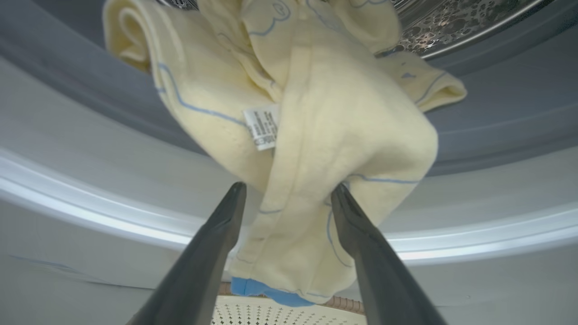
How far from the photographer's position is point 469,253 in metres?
0.14

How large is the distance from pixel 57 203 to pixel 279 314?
0.25 m

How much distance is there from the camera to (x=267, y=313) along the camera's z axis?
0.856 feet

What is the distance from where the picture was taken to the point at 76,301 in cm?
31.4

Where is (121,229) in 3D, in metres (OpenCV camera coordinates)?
(-0.109, 0.048, 0.142)

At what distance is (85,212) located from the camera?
13.4cm

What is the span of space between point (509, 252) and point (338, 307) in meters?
0.17

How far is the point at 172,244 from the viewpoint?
15.4 centimetres

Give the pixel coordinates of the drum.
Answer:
[451, 23]

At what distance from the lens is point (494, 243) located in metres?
0.14

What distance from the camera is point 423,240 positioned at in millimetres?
149

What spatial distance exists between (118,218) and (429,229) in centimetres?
20.4

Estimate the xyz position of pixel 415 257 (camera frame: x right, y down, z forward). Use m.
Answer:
(0.090, 0.071, 0.154)

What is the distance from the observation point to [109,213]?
14.0 cm
